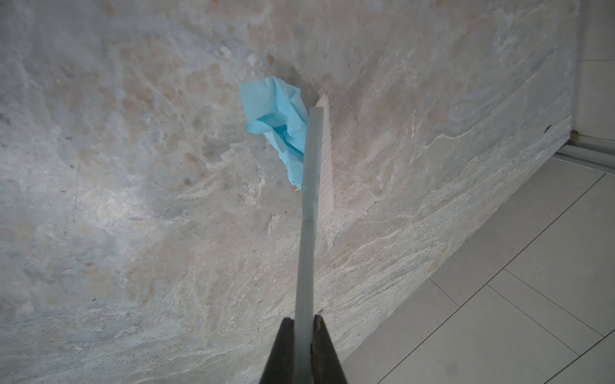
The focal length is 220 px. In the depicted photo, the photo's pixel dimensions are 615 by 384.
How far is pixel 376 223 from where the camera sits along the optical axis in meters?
0.26

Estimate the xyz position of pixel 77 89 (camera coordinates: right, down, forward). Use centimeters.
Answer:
(-11.6, -5.9, 11.5)

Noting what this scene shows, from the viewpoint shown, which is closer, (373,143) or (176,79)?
(176,79)

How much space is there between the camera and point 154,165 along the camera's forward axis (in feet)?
0.48

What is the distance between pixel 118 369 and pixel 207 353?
0.284ft

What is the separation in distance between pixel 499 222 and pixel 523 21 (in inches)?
13.21

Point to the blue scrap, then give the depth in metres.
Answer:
(276,116), 0.149 metres

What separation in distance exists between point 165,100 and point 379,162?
0.18 metres

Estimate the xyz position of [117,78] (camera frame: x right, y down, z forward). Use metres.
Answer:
(-0.098, -0.067, 0.119)

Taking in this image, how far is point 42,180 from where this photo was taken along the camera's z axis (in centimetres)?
12.7

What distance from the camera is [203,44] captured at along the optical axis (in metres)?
0.12

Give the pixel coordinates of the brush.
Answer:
(311, 166)

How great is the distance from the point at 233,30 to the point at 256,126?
0.168 ft

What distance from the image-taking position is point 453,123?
22.7cm

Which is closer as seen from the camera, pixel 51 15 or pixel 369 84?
pixel 51 15

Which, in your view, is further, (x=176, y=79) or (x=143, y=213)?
(x=143, y=213)

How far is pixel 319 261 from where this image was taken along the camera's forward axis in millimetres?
256

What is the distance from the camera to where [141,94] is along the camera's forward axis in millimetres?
125

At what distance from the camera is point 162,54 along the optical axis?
120 millimetres
